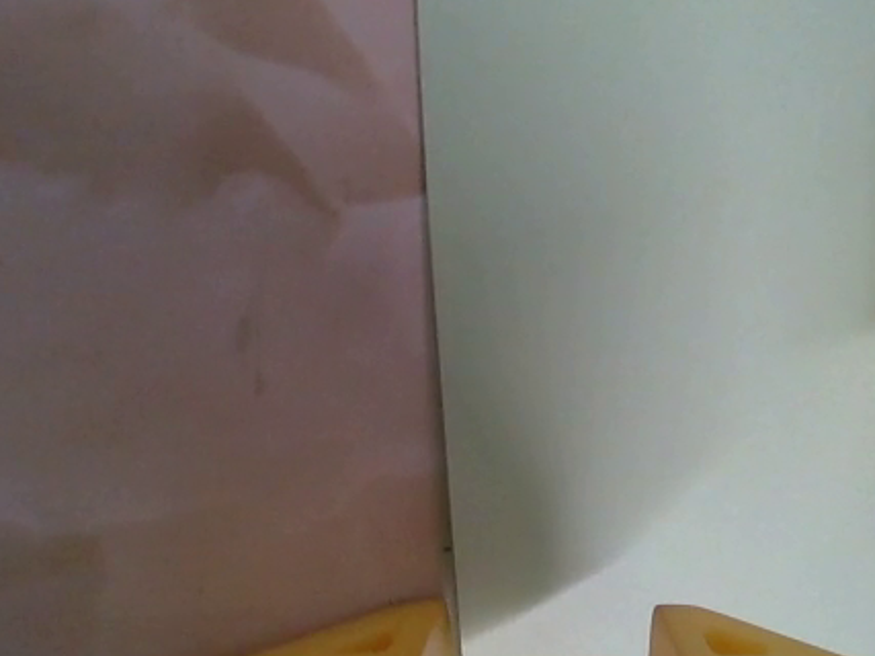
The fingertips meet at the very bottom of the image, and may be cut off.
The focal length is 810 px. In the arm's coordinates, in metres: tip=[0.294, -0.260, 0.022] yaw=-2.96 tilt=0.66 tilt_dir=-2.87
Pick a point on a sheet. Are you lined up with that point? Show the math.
Sheet: at (722, 158)
Where the gripper would land, going straight down: (509, 605)
Offset right in the image ≈ 0.030 m
Offset up in the image ≈ 0.051 m
Image right, in the arm's axes = (cos(yaw), sin(yaw)) = (cos(-2.96), sin(-2.96)) = (-0.984, -0.181)
Image up, in the arm's axes = (-sin(yaw), cos(yaw)) = (0.181, -0.984)
Move = offset right · image right + offset up · image up = 0.030 · (-0.984, -0.181) + 0.051 · (0.181, -0.984) = (-0.020, -0.056) m
Target = tip + move = (0.294, -0.260) + (-0.020, -0.056) = (0.274, -0.316) m
Distance to move = √((-0.020)² + (-0.056)²) = 0.059 m
Lined up (within 0.02 m)? 0.059 ≥ 0.02, so no
